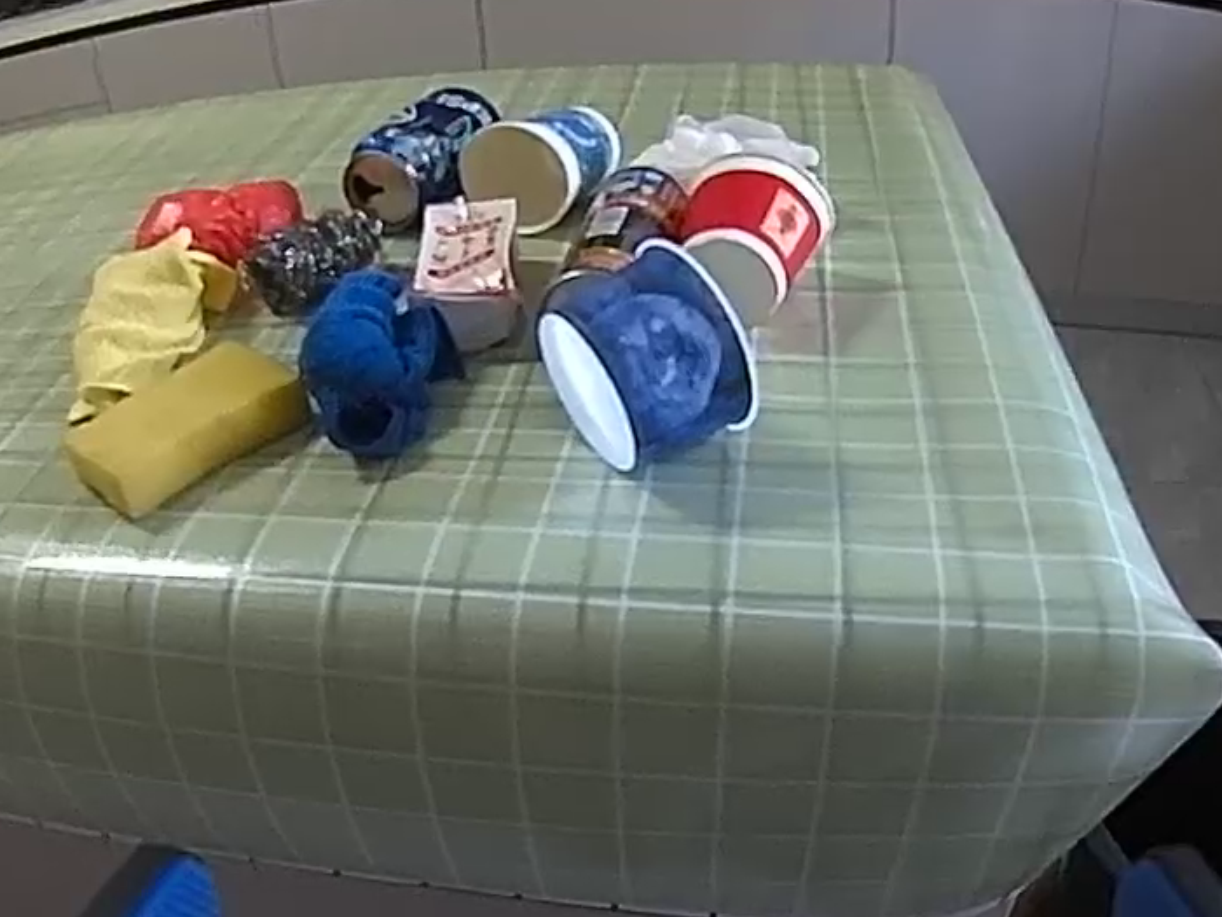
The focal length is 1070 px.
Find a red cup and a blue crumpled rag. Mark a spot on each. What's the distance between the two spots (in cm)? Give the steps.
Red cup: pixel (760, 219), depth ~ 47.9 cm
Blue crumpled rag: pixel (376, 357), depth ~ 43.6 cm
Offset in the image plane ~ 18.3 cm
Depth offset = 47.9 - 43.6 = 4.3 cm
Straight-line distance = sqrt(offset in the image plane**2 + depth offset**2) = sqrt(18.3**2 + 4.3**2) = 18.8 cm
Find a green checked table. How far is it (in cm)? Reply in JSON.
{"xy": [372, 634], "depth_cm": 37.0}
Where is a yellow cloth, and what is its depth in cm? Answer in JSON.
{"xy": [140, 306], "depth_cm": 49.3}
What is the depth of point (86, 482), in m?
0.427
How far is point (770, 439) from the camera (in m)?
0.434
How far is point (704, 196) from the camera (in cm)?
49.8
